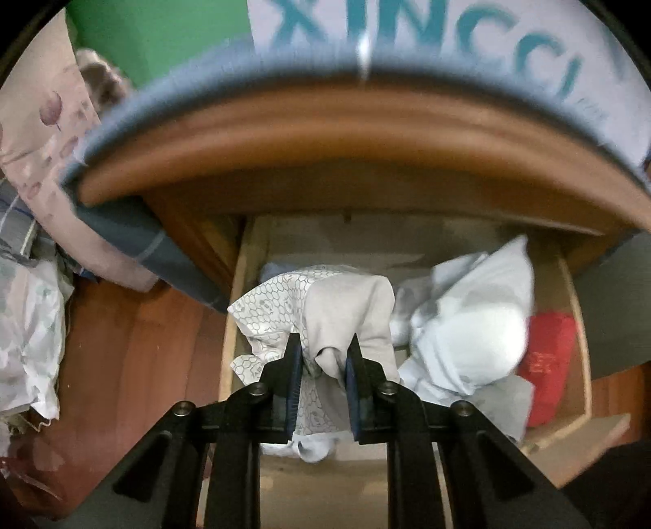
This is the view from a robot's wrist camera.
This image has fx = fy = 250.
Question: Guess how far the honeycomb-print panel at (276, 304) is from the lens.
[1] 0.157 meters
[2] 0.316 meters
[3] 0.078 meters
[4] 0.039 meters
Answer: [1] 0.157 meters

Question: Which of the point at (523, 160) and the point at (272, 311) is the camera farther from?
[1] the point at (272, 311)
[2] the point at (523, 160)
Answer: [1] the point at (272, 311)

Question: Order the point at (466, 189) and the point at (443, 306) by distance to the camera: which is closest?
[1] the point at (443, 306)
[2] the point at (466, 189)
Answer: [2] the point at (466, 189)

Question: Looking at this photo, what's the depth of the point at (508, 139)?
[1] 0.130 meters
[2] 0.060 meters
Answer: [2] 0.060 meters

